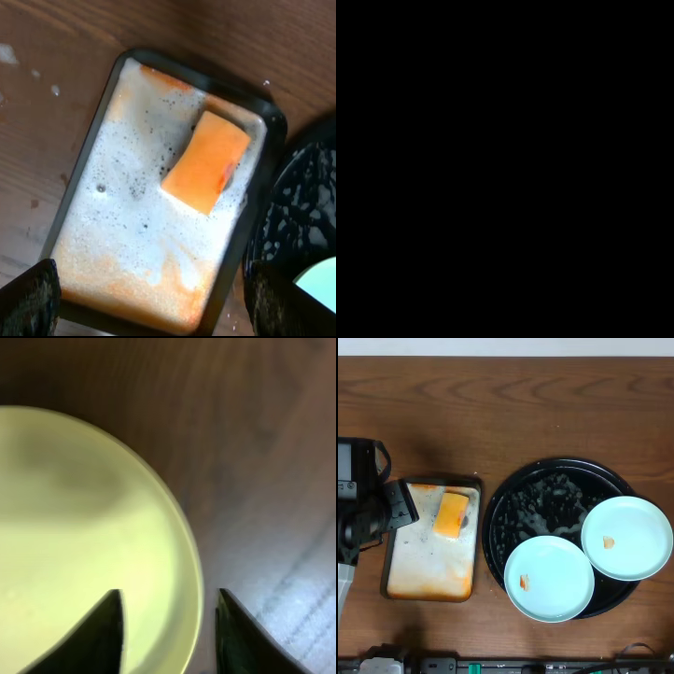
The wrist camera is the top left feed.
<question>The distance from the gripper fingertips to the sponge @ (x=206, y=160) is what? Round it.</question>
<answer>22cm.</answer>
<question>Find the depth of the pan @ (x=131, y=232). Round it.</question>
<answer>32cm.</answer>
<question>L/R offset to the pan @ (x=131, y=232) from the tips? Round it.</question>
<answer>2cm to the left.</answer>
